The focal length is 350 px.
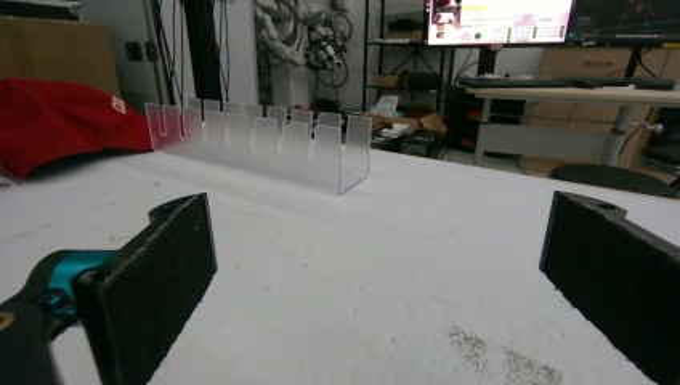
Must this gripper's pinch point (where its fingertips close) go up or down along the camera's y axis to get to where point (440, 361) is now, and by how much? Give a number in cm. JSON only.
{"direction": "down", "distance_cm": 7.2}

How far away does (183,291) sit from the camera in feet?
0.247

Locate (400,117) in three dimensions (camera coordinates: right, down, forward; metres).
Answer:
(0.454, -0.559, 2.633)

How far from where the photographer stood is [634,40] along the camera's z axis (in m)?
1.411

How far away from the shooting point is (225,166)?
1.363ft

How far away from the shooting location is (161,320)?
6.7cm

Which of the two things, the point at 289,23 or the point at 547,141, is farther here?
the point at 289,23

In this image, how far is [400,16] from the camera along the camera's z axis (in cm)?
302.0

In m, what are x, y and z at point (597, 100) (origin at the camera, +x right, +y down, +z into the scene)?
(0.889, -0.317, 1.194)

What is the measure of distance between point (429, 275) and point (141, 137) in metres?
0.431

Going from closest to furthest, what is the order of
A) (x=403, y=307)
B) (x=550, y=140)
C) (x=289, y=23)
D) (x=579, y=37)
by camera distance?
(x=403, y=307), (x=579, y=37), (x=550, y=140), (x=289, y=23)

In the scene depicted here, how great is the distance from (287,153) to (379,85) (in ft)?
9.889

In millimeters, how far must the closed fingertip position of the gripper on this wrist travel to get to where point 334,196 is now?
228

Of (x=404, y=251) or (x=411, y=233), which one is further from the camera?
(x=411, y=233)

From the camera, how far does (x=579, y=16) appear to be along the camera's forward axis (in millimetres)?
1461

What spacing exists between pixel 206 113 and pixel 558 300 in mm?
378

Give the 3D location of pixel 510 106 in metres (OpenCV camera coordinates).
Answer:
(1.146, -0.572, 2.328)

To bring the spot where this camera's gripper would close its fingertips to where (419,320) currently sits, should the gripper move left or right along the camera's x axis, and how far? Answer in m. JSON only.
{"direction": "right", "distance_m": 0.034}

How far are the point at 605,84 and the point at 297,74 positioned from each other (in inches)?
91.12

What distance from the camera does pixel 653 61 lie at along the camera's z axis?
1.849 meters

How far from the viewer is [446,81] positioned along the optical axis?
305.1cm

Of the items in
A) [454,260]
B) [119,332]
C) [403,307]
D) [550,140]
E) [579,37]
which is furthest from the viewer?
[550,140]

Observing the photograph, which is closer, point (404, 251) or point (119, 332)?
point (119, 332)

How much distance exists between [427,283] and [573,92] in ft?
4.463

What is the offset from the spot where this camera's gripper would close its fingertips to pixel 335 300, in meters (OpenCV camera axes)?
(-0.011, 0.056, 0.087)

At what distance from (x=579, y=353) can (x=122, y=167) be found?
465 millimetres

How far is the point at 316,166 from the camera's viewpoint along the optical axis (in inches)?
13.46
